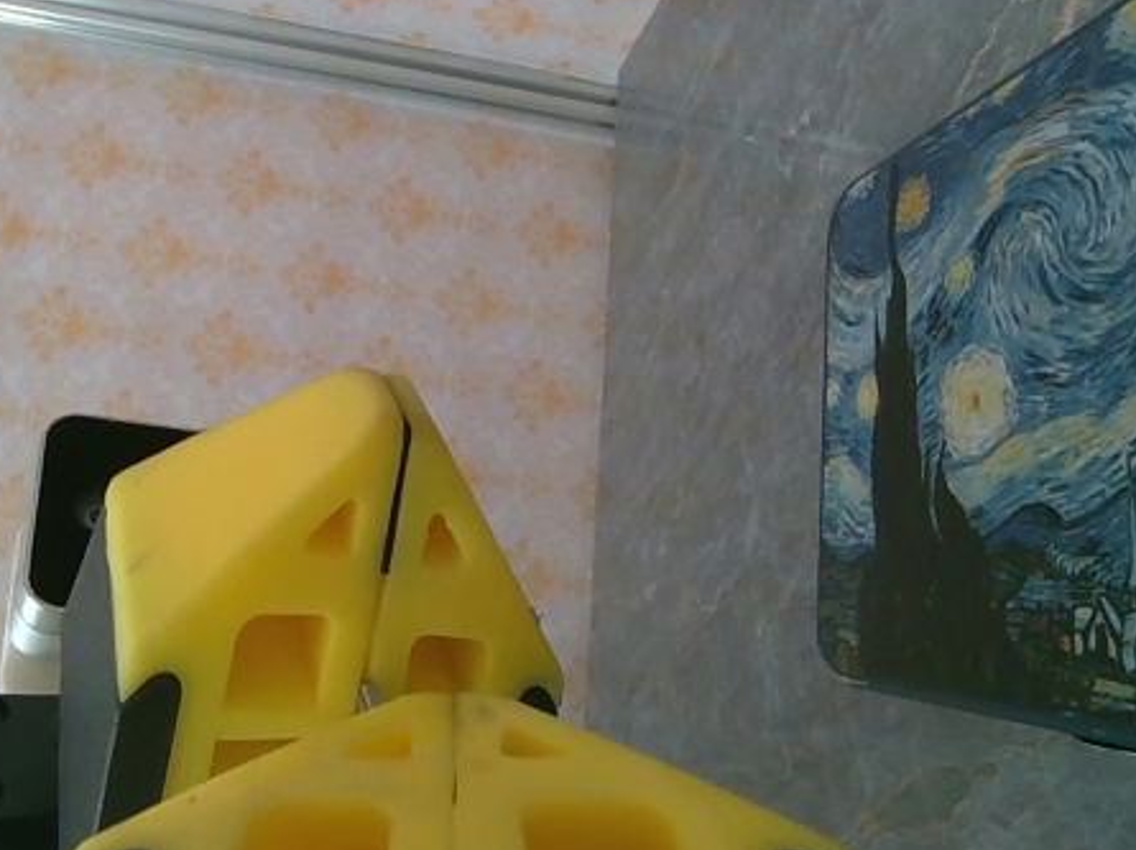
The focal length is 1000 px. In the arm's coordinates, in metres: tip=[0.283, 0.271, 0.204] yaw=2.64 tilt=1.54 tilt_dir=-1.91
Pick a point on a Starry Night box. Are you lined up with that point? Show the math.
Starry Night box: at (1045, 440)
Where the gripper would land if lowered vertically: (466, 742)
Gap right in the picture: about -0.012 m (measured in the arm's xy plane; from this camera angle, the point appears right of the landing spot)
Gap up in the picture: about 0.084 m
Picture right, in the arm's axes = (cos(yaw), sin(yaw)) = (cos(2.64), sin(2.64)) = (-0.877, 0.481)
Picture up, in the arm's axes = (-sin(yaw), cos(yaw)) = (-0.481, -0.877)
Move = gap right * picture right + gap up * picture up = -0.012 * (-0.877, 0.481) + 0.084 * (-0.481, -0.877) = (-0.030, -0.079) m
Goal = tip + move = (0.283, 0.271) + (-0.030, -0.079) = (0.253, 0.192) m
Length of the move = sqrt((-0.030)^2 + (-0.079)^2) = 0.085 m
Lined up (within 0.02 m)? 0.085 >= 0.02, so no
